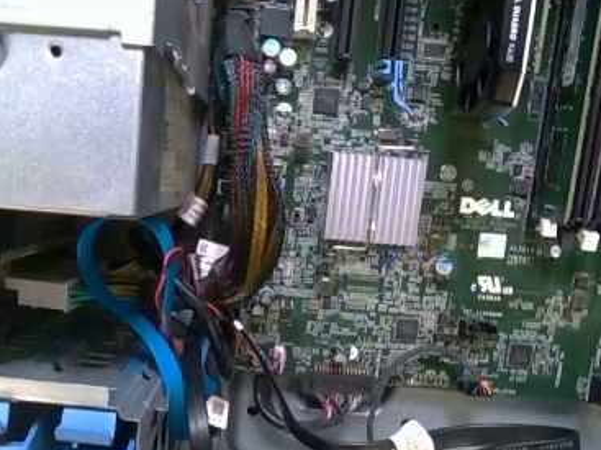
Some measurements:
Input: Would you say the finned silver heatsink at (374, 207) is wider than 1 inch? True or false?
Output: true
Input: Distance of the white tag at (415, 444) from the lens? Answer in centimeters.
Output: 22.5 centimeters
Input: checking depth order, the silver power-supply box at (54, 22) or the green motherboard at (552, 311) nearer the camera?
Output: the silver power-supply box
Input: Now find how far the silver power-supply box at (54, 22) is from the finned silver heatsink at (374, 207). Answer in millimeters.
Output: 180 millimeters
